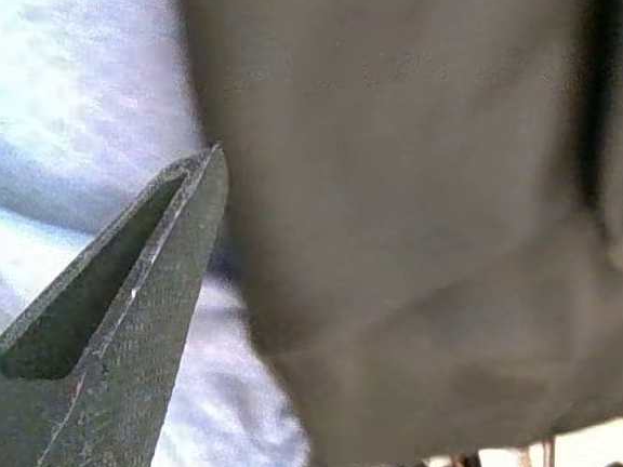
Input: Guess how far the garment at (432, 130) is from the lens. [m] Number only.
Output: 0.245
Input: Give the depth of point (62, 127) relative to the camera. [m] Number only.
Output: 0.219
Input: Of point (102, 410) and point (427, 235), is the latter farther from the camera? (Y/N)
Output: Y
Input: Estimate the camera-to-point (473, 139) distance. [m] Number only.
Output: 0.254
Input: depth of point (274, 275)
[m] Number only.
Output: 0.236
